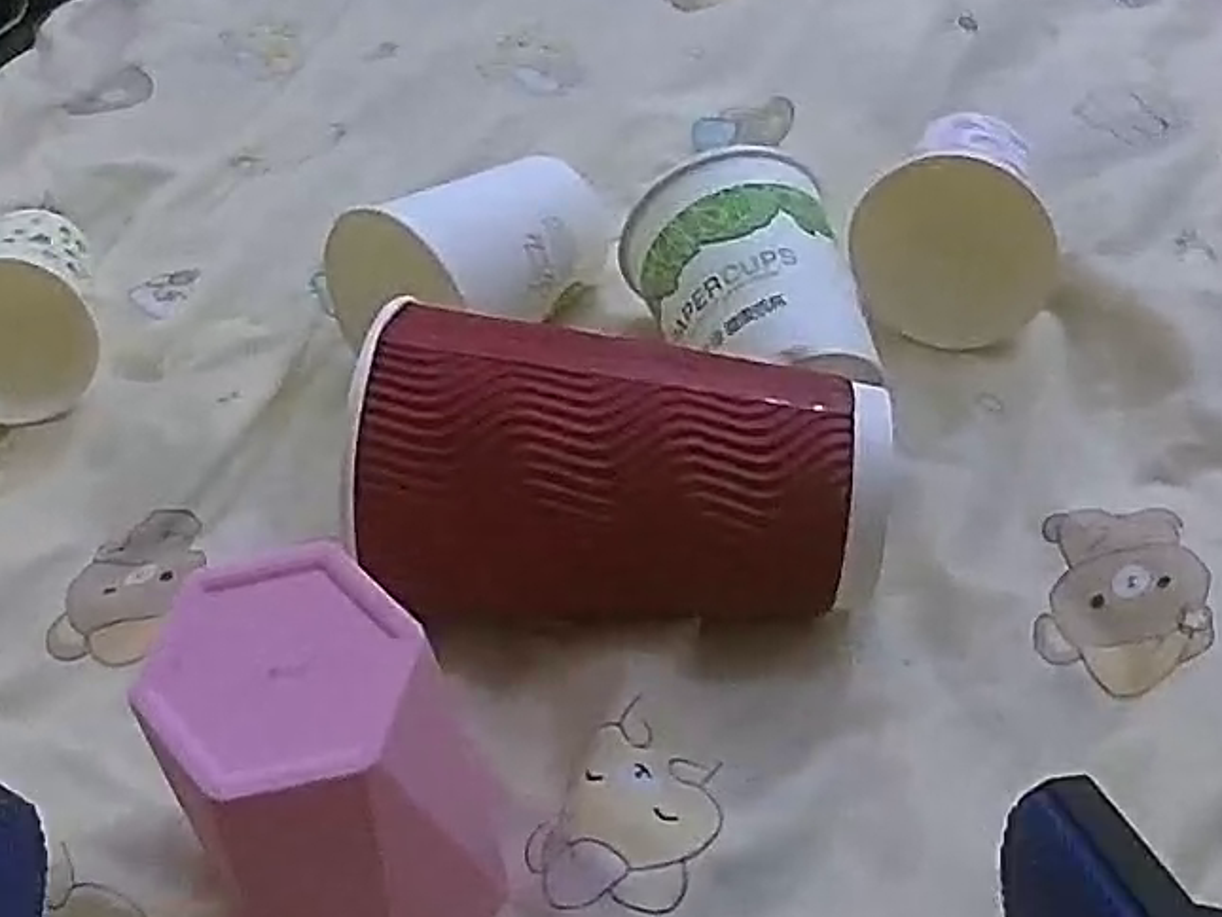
Q: If the gripper drifted off the pink hexagonal cup at [321, 758] and ended up over the ribbed red cup at [531, 468], which way did it drift, right or left?
A: right
Q: If a robot asked for the leftmost of the ribbed red cup at [531, 468] and the pink hexagonal cup at [321, 758] picked the ribbed red cup at [531, 468], did it make a mistake?
A: yes
Q: If the gripper ignored the item closer to the image's bottom edge, which of the ribbed red cup at [531, 468] or the pink hexagonal cup at [321, 758] would it pick?
A: the ribbed red cup
